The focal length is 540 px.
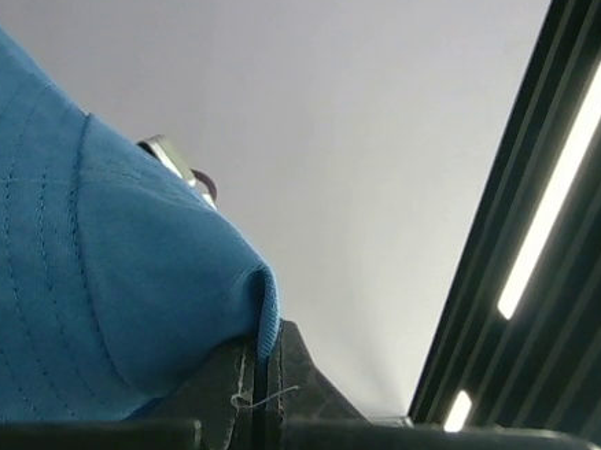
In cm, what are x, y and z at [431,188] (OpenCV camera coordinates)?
(19.2, -5.3, 80.7)

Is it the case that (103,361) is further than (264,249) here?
No

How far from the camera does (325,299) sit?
872mm

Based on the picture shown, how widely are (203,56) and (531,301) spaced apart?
237.9cm

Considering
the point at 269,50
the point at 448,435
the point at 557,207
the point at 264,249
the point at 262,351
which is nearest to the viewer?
the point at 448,435

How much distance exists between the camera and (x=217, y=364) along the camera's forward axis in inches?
3.71

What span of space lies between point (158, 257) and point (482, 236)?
3150 millimetres

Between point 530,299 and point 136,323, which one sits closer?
point 136,323

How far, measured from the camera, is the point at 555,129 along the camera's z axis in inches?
99.90

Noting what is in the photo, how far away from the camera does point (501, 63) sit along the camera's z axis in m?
0.731

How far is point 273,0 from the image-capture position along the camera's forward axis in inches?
24.78

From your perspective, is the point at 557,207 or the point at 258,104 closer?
the point at 258,104

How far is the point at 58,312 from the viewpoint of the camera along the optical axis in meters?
0.122

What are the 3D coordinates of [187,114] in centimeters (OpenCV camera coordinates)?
(-14.3, -13.9, 67.4)

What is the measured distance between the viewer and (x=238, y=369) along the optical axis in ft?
0.302

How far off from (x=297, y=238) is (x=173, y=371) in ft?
2.237

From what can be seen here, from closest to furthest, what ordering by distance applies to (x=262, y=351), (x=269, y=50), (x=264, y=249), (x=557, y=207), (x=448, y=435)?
(x=448, y=435) → (x=262, y=351) → (x=269, y=50) → (x=264, y=249) → (x=557, y=207)

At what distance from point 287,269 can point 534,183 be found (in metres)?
2.197

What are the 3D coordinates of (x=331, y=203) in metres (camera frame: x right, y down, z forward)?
(0.043, -0.030, 0.783)

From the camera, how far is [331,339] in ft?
3.017

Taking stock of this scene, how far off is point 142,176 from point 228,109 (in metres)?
0.570

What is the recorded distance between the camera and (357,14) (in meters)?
0.658

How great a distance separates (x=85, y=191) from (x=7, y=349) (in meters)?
0.042
